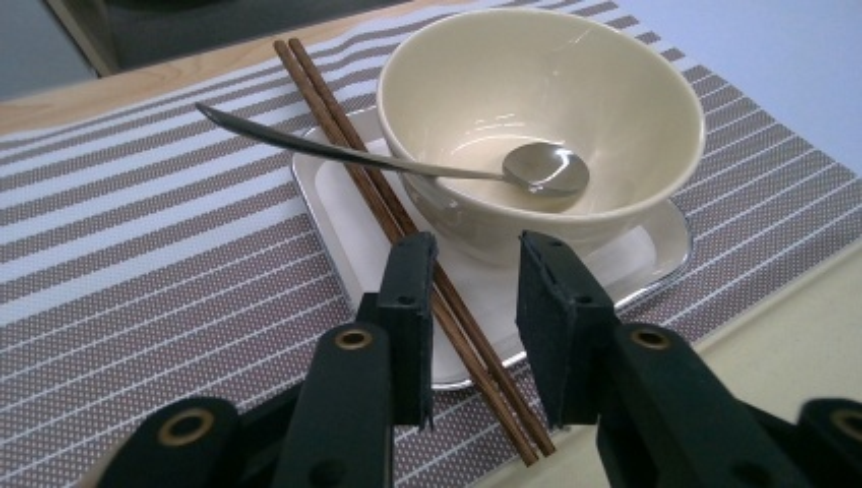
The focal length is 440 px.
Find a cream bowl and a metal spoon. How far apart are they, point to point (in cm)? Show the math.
Cream bowl: pixel (505, 78), depth ~ 21.1 cm
Metal spoon: pixel (545, 169), depth ~ 21.0 cm
Offset in the image plane ~ 4.8 cm
Depth offset = 21.1 - 21.0 = 0.1 cm
Distance = sqrt(offset in the image plane**2 + depth offset**2) = sqrt(4.8**2 + 0.1**2) = 4.8 cm
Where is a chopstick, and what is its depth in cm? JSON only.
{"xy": [468, 340], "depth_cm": 16.1}
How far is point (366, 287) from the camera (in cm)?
19.1
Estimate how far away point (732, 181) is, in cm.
23.6
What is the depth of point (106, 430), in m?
0.159
